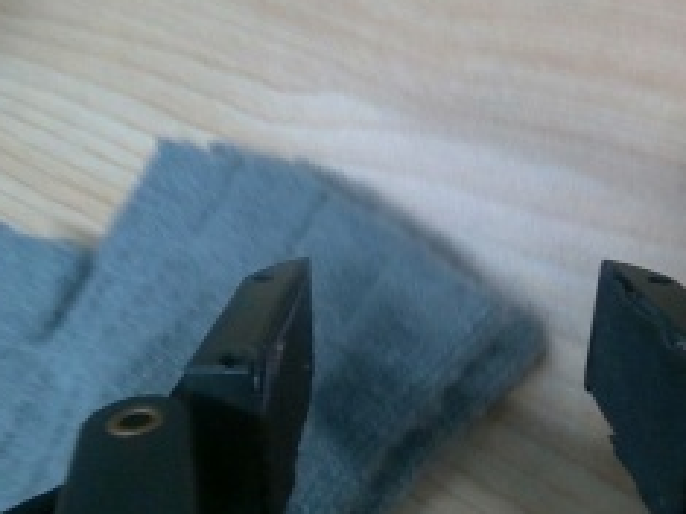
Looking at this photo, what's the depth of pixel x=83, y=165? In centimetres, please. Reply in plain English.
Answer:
About 18.5 centimetres from the camera.
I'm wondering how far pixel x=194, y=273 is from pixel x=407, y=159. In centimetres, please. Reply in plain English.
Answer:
Around 5.5 centimetres.
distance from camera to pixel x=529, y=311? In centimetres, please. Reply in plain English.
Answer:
12.6 centimetres or so.
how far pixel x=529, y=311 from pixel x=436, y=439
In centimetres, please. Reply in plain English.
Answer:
Roughly 3.2 centimetres.
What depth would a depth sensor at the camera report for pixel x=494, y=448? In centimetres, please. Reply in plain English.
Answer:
It's 11.7 centimetres away.
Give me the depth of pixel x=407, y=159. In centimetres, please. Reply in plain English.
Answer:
About 15.0 centimetres from the camera.
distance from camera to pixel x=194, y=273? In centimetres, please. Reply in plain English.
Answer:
I'd say 13.7 centimetres.
